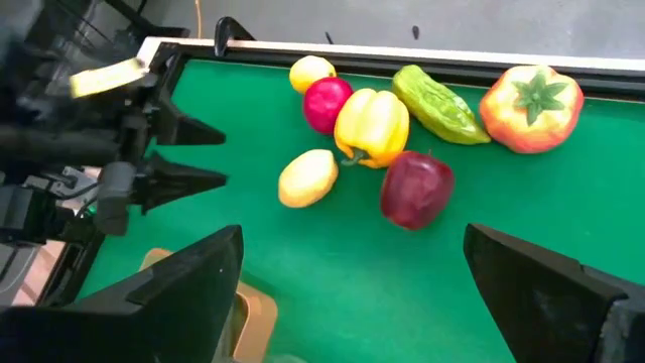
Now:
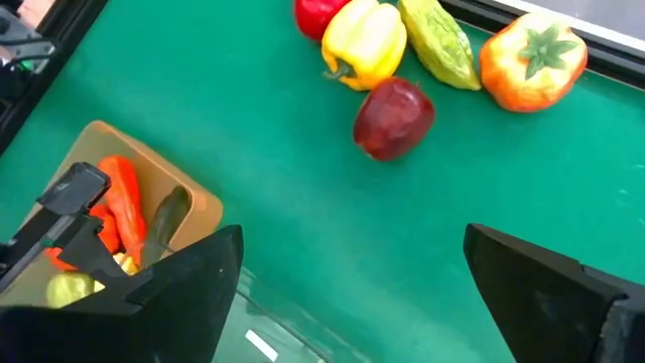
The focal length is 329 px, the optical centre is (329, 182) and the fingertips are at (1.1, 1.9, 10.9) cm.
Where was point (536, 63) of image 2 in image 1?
[534, 109]
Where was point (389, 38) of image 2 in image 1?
[392, 119]
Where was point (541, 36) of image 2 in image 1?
[530, 85]
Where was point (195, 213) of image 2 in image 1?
[251, 319]
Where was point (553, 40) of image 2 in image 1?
[543, 86]
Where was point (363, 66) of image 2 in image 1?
[375, 148]
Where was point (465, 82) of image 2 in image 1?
[473, 138]
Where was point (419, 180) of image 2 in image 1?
[457, 240]
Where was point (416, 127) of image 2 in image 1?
[439, 192]
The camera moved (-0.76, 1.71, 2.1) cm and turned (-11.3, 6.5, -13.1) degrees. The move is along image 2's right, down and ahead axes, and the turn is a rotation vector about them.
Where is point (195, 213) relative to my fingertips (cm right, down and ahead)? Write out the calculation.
In image 1: (251, 319)
Lens distortion: small
Without the rotation = (251, 319) rotated by (11.3, -6.5, 13.1) degrees = (194, 227)
Shift in y = 227 - 213 = 14 px
Pixels from centre = 227 - 182 = 45 px
Depth = (focal length * move down - pixels from centre * move ahead) / shift = (329 * 1.71 - 45 * 2.1) / 14 = (562.59 - 94.5) / 14 = 468.09 / 14 = 33.4 cm
Right of the camera = (x - centre x) * depth / focal length = (195 - 329) * 33.4 / 329 = -13.6 cm
Down from the camera = (y - centre y) * depth / focal length = (213 - 182) * 33.4 / 329 = 3.1 cm
From the fingertips = (right, down, depth) - fingertips = (-13.6, 3.1, 33.4) - (1.1, 1.9, 10.9) = (-14.7, 1.2, 22.5) cm
Is that point where the fingertips would close? no
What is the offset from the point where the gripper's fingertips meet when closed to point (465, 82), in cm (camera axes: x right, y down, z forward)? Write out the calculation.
In image 1: (473, 138)
Lens distortion: small, but the parallax is too slight for a reliable depth
Depth by eye: about 31.4 cm
Right of the camera: about 13.0 cm
Down from the camera: about -9.7 cm
From the fingertips = (right, down, depth) - fingertips = (13.0, -9.7, 31.4) - (1.1, 1.9, 10.9) = (11.9, -11.6, 20.5) cm
Is that point where the fingertips would close? no
